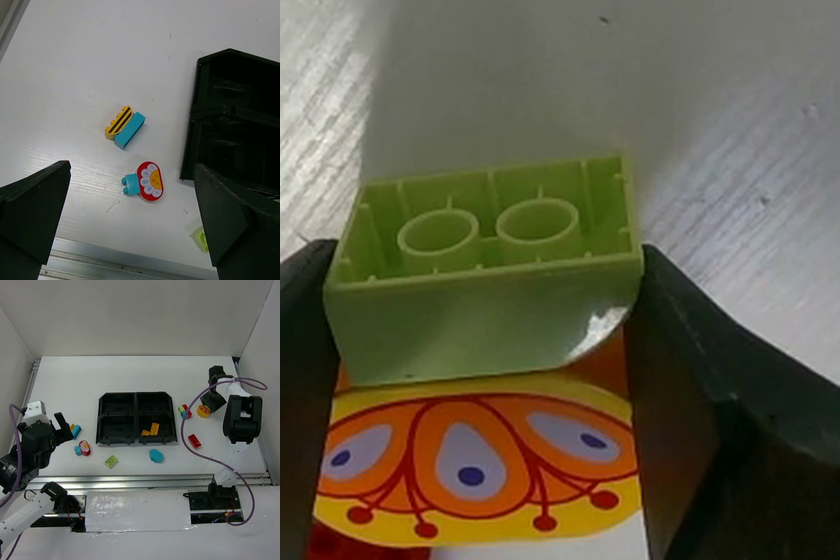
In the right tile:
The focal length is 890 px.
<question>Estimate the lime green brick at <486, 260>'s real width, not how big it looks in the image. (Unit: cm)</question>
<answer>Looks like 4.3 cm.</answer>
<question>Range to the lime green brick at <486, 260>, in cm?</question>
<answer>It's about 13.1 cm away.</answer>
